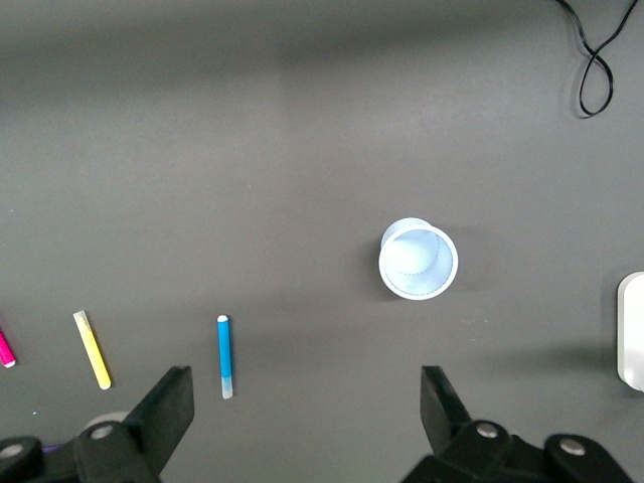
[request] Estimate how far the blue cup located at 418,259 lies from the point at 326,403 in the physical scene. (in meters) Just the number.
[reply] 0.265
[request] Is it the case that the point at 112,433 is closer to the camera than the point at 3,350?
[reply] Yes.
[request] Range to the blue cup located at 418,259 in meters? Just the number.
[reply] 0.545
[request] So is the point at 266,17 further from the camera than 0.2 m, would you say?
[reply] Yes.
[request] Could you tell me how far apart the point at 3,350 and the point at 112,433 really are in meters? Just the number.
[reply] 0.699
